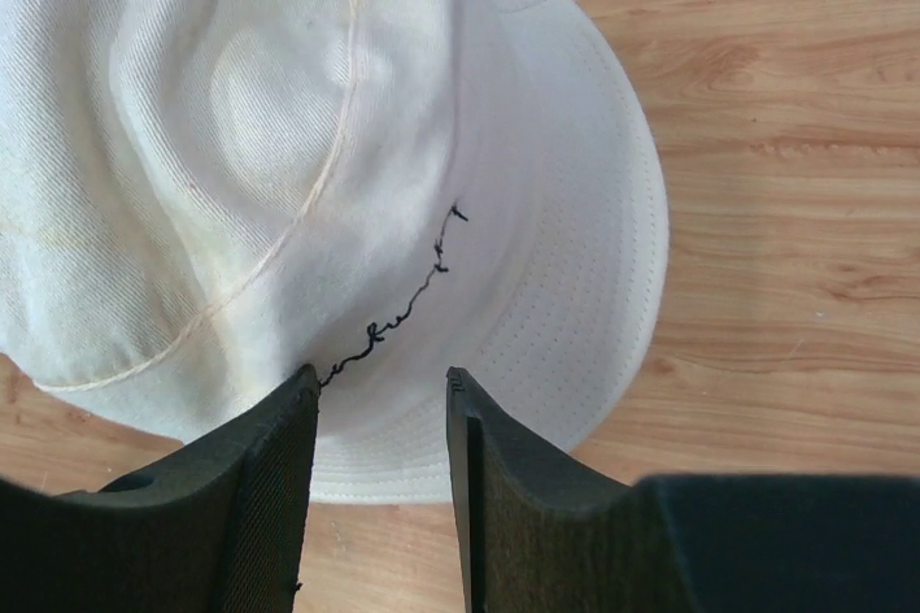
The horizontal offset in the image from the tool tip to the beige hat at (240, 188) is 33 millimetres left.
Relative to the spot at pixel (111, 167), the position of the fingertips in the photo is lower.
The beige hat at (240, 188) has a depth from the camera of 130 millimetres.
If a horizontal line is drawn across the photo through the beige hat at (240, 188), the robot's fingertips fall below it.
